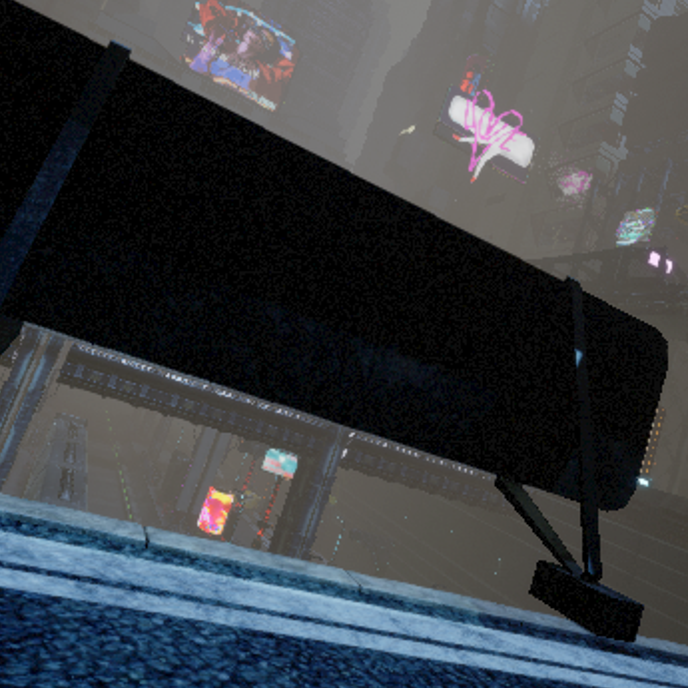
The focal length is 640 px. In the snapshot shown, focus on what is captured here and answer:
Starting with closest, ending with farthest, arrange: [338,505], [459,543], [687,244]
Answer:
[459,543]
[687,244]
[338,505]

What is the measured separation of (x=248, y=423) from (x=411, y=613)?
26764 millimetres

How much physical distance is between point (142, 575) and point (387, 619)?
4.25ft

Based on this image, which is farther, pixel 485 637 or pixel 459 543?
pixel 459 543

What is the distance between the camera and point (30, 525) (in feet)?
10.4

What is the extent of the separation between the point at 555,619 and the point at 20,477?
178 feet

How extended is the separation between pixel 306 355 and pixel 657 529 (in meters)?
29.0

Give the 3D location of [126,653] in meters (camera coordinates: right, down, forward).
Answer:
(-0.70, 1.00, 2.20)

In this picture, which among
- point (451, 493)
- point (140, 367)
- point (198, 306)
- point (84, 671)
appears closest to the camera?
point (84, 671)

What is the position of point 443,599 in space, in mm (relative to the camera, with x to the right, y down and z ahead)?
(657, 1626, 4143)

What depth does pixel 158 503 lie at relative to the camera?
5724cm

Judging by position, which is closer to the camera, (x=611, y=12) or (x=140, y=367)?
(x=140, y=367)

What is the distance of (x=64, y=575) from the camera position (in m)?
2.67

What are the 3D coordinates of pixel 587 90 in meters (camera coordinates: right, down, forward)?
(29.30, -30.46, 72.94)

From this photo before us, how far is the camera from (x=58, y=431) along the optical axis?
54.7m

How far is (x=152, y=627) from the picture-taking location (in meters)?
2.45

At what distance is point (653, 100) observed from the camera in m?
54.1

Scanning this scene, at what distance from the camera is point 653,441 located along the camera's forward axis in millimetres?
31930

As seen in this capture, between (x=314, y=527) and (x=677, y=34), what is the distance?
53.4 metres

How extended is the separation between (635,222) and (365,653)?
173ft

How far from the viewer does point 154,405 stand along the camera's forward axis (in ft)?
94.6

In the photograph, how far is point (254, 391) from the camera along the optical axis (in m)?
5.22

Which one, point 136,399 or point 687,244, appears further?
point 687,244
